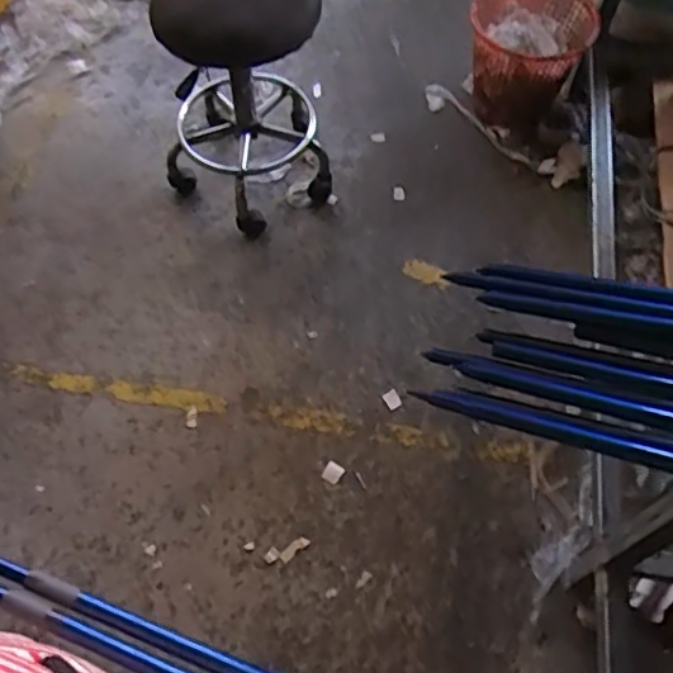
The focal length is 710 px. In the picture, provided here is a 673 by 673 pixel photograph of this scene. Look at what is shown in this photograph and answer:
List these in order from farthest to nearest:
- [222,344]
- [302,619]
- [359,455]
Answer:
[222,344] > [359,455] > [302,619]

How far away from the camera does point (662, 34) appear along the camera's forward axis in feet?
5.202

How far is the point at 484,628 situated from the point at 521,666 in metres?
0.077

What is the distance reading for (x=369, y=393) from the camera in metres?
1.379

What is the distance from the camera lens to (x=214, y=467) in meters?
1.320

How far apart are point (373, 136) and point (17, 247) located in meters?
0.848

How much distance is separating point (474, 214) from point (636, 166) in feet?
1.262

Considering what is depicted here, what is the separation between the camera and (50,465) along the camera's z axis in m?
1.321

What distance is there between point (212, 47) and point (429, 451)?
80.9 centimetres

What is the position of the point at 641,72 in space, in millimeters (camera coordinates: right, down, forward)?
(690, -598, 1641)

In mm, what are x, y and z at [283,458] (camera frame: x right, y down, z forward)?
(-100, 225, 1329)

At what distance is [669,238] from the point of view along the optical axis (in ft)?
4.723

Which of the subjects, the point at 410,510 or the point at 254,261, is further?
the point at 254,261

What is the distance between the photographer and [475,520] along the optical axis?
1295mm

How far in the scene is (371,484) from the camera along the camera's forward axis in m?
1.306

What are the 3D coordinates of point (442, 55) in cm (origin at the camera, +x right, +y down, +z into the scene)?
(27.4, -72.8, 184.1)

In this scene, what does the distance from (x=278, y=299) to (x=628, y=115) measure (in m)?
0.936

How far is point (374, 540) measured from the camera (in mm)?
1257

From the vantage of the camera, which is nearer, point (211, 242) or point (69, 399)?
point (69, 399)

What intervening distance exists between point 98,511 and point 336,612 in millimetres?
457

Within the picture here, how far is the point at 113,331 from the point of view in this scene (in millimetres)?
1424

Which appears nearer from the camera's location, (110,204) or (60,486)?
(60,486)

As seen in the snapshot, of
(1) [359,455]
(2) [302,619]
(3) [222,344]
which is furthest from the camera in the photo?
(3) [222,344]
